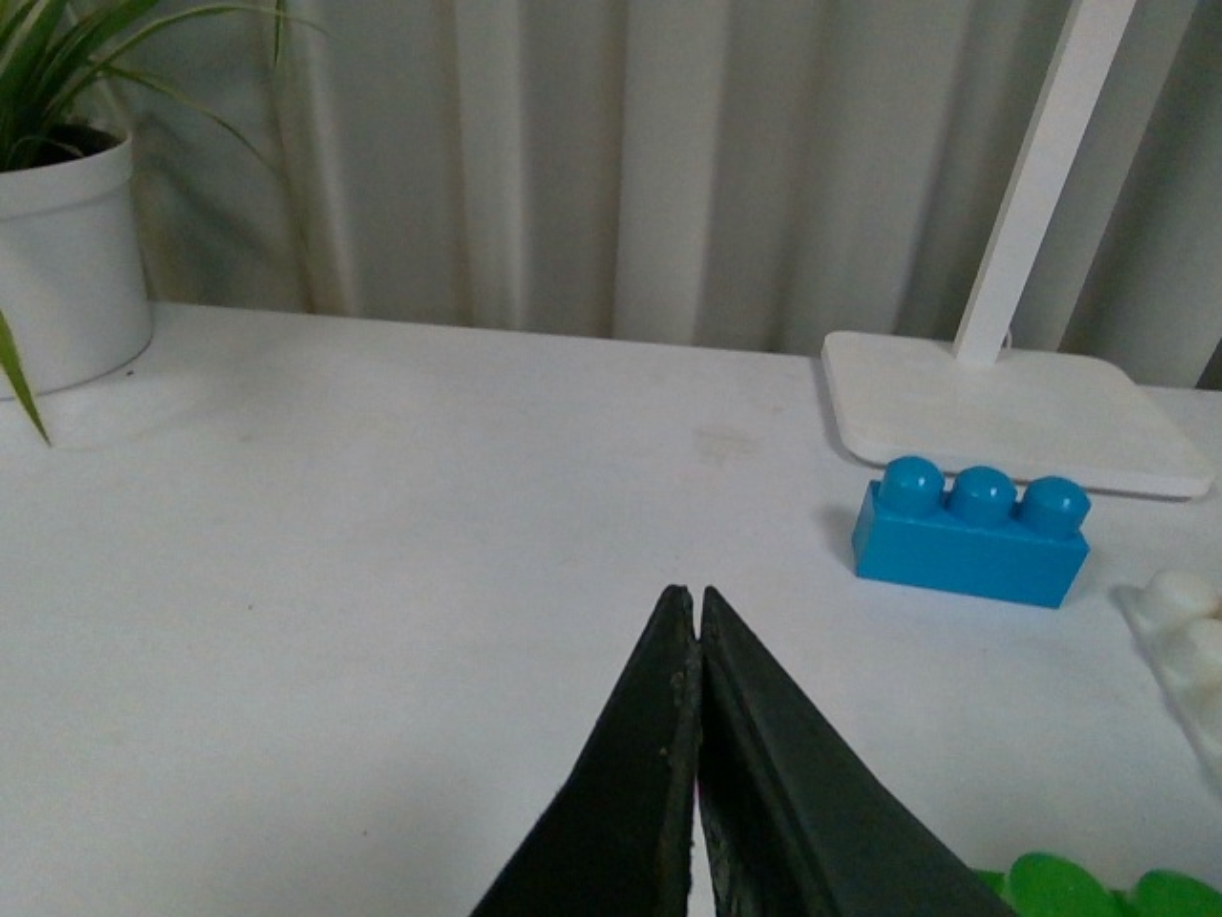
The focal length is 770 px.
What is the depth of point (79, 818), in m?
0.265
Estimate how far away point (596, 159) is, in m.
0.621
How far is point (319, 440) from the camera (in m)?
0.471
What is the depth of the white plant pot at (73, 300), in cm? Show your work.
Physical span ≈ 14.1 cm
Opposite edges: (58, 165), (84, 382)
Apparent span = √((84 − 58)² + (382 − 165)²) = 219 px
Distance = focal length × physical span / apparent span = 770 × 14.1 / 219 = 49.6 cm
